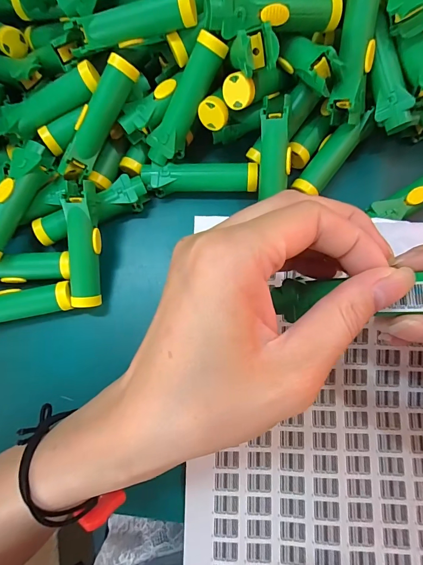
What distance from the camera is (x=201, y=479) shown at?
20.9 cm

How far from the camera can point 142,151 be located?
239 mm

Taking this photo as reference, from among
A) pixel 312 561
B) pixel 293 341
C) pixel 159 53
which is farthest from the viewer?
pixel 159 53

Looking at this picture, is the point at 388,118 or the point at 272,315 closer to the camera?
the point at 272,315

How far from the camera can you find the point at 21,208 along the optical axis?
0.737 ft

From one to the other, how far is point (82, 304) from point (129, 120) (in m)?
0.124

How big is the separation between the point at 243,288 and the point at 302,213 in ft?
0.131

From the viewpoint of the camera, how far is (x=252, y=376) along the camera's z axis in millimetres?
112

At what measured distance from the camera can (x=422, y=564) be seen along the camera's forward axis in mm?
196

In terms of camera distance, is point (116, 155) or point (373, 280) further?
point (116, 155)

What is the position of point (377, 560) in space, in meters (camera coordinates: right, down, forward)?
(0.097, 0.162, 0.197)

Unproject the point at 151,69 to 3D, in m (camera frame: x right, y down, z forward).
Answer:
(-0.041, -0.147, 0.233)

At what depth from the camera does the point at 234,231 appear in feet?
0.392

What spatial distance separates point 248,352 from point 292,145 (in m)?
0.173

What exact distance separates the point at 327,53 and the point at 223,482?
26.3cm

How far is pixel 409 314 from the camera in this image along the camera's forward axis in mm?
144

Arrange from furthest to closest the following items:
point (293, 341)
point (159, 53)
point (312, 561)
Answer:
1. point (159, 53)
2. point (312, 561)
3. point (293, 341)

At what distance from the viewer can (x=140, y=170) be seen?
238mm

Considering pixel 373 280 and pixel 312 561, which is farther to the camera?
pixel 312 561

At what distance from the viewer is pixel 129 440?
12.7 cm

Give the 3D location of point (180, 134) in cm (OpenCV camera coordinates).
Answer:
(-2.0, -9.8, 22.5)

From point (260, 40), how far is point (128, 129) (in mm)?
95

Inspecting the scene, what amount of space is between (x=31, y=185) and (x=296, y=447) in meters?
0.240
